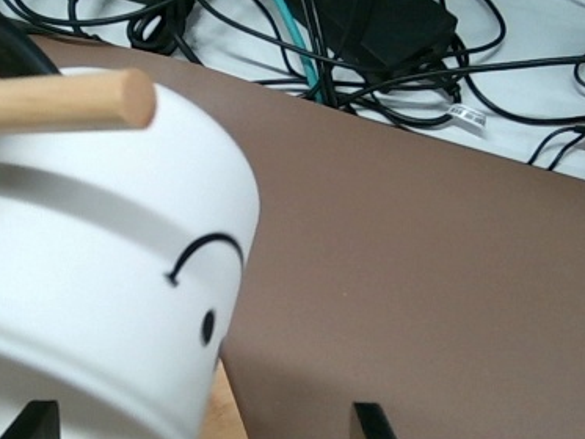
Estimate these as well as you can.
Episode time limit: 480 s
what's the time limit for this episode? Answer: 480 s
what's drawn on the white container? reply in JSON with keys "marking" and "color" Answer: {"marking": "simple face with a curved mouth line and an oval eye", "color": "black"}
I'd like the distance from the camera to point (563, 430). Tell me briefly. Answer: About 15.7 inches.
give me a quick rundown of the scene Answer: A large white container with a wooden handle takes up the left side, in front of a plain brown surface. Behind that, a tangle of mostly black cables and a black object lie on a white surface. Two dark gripper tips show at the bottom edge.
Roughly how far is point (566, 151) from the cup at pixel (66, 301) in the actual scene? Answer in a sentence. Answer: I'd say 18.7 inches.
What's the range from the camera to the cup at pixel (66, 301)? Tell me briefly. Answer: 4.5 inches from the camera.
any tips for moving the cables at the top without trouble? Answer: Go slowly, avoid snagging or yanking
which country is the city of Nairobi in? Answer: Kenya
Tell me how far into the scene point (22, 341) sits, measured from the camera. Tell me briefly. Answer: 4.2 inches or so.
